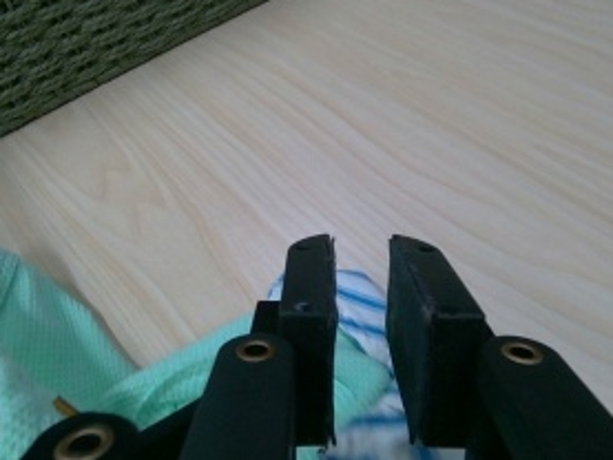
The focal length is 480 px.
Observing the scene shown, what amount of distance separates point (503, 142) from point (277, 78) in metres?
0.144

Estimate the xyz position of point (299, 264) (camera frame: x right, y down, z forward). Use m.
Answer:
(-0.001, 0.006, 0.091)

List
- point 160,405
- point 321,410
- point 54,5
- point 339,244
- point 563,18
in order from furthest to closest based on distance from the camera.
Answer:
1. point 563,18
2. point 54,5
3. point 339,244
4. point 160,405
5. point 321,410

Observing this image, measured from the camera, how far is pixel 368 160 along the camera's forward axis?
25.9cm

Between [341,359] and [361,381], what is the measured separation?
0.012m

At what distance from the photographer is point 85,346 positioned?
20.4 cm

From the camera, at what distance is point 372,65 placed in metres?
0.308

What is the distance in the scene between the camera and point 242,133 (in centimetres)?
28.2

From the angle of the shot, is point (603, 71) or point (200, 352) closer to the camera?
point (200, 352)

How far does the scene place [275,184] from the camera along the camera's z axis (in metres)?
0.255

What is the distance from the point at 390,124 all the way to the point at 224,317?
0.142 meters

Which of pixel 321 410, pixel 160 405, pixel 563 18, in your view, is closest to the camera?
pixel 321 410

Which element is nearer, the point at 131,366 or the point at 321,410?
the point at 321,410

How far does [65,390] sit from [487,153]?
0.741 feet

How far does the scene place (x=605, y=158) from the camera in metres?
0.242

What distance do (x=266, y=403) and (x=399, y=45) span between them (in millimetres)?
302

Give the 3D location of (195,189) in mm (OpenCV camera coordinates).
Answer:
(-59, -22, 260)

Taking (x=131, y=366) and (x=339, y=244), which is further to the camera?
(x=339, y=244)

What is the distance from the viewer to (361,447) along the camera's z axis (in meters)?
0.171

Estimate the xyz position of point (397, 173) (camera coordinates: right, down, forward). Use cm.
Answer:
(4.7, -2.9, 25.1)

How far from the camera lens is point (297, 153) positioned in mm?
267

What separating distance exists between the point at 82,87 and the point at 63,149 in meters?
0.051

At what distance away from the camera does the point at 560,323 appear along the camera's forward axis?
193 mm
